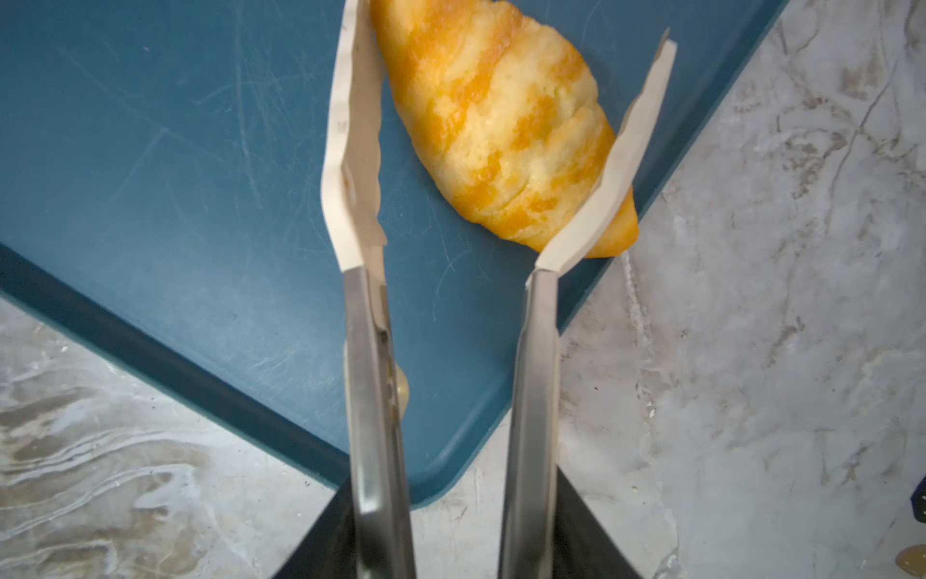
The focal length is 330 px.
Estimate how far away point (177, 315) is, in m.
0.141
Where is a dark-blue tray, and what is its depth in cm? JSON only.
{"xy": [175, 176], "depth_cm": 13.4}
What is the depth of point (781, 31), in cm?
17.3
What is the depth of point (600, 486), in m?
0.188
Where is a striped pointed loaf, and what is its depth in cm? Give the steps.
Pixel: (501, 116)
Edges: (413, 145), (588, 66)
Span in pixels = sqrt((588 - 413)**2 + (145 - 66)**2) = 192 px
Actual span ~ 6.5 cm
Depth = focal length * actual span / span in pixels = 330 * 6.5 / 192 = 11.2 cm
